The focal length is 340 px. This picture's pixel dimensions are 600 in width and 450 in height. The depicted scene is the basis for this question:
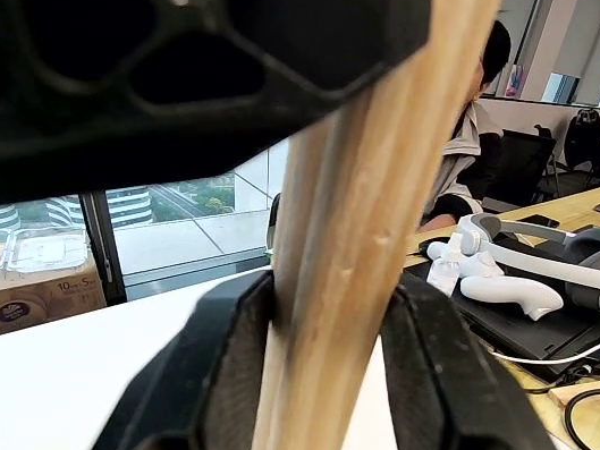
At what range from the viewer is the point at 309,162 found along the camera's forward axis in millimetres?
73

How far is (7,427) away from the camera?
29.9cm

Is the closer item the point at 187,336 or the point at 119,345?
the point at 187,336

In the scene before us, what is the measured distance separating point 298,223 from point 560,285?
1.892 feet

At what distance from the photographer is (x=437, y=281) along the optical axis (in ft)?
1.488

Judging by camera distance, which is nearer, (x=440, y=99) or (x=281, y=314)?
(x=440, y=99)

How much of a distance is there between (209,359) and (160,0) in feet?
0.168

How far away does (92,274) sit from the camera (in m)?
1.194

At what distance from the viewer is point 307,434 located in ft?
0.294

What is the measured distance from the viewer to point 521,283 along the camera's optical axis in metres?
0.457

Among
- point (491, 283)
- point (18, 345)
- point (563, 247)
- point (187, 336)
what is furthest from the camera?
point (563, 247)

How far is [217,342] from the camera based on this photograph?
0.201ft

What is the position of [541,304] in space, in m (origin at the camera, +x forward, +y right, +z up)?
(0.446, 0.332, -0.109)

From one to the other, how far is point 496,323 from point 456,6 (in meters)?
0.491

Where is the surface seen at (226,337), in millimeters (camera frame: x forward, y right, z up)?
(62, -13, -20)

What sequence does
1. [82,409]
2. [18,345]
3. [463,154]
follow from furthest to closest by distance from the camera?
[463,154] > [18,345] > [82,409]

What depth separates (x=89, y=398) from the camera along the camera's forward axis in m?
0.333

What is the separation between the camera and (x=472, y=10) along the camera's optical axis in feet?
0.204

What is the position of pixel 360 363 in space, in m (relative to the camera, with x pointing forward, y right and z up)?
(0.083, 0.015, -0.035)

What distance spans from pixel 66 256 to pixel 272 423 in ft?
4.513

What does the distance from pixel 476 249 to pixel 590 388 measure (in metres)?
0.234

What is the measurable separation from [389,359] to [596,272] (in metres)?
0.539
